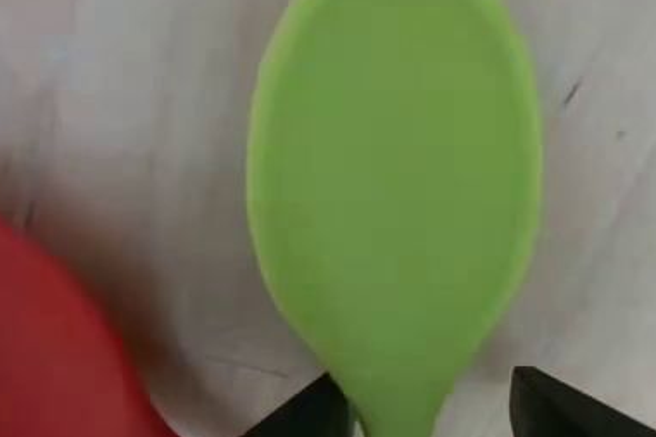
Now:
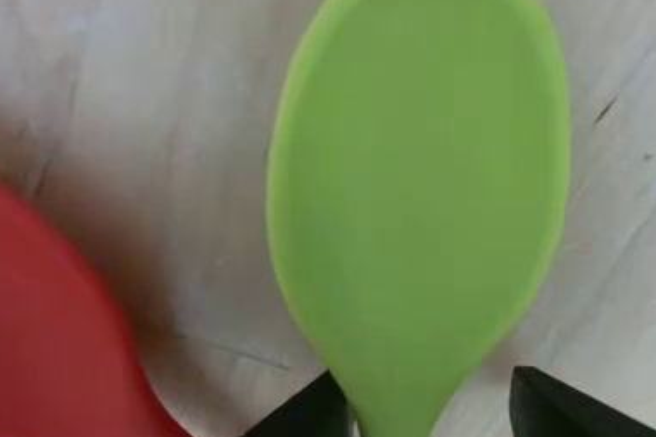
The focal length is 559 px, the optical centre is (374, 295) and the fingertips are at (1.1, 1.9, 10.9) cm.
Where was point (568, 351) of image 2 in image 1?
[566, 338]
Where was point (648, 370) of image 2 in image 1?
[648, 348]
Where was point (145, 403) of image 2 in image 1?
[147, 420]
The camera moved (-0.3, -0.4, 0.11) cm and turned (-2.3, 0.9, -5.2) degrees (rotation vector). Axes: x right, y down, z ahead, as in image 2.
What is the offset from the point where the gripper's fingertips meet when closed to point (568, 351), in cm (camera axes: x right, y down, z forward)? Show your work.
Same point in image 1: (566, 338)
Lens distortion: small
With the camera's turn undone = (566, 338) rotated by (2.3, -0.9, 5.2) degrees = (552, 332)
Parallax in y = 332 - 351 = -19 px
Pixels from centre = 332 - 295 = 37 px
Depth = (focal length × move down - pixels from centre × move ahead) / parallax = (559 × (-0.4) - 37 × 0.11) / (-19) = (-223.6 - 4.07) / (-19) = -227.67 / (-19) = 12.0 cm
Right of the camera = (x - centre x) × depth / focal length = (568 - 374) × 12.0 / 559 = 4.2 cm
Down from the camera = (y - centre y) × depth / focal length = (351 - 295) × 12.0 / 559 = 1.2 cm
From the fingertips = (right, down, depth) - fingertips = (4.2, 1.2, 12.0) - (1.1, 1.9, 10.9) = (3.1, -0.7, 1.1) cm
Is that point where the fingertips would close? maybe
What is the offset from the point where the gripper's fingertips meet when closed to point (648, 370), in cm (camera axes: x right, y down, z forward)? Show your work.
Same point in image 1: (648, 348)
Lens distortion: small
With the camera's turn undone = (648, 348) rotated by (2.3, -0.9, 5.2) degrees = (631, 349)
Parallax in y = 349 - 370 = -21 px
Pixels from centre = 349 - 295 = 54 px
Depth = (focal length × move down - pixels from centre × move ahead) / parallax = (559 × (-0.4) - 54 × 0.11) / (-21) = (-223.6 - 5.94) / (-21) = -229.54 / (-21) = 10.9 cm
Right of the camera = (x - centre x) × depth / focal length = (648 - 374) × 10.9 / 559 = 5.3 cm
Down from the camera = (y - centre y) × depth / focal length = (370 - 295) × 10.9 / 559 = 1.5 cm
From the fingertips = (right, down, depth) - fingertips = (5.3, 1.5, 10.9) - (1.1, 1.9, 10.9) = (4.2, -0.4, 0.0) cm
Is that point where the fingertips would close? maybe
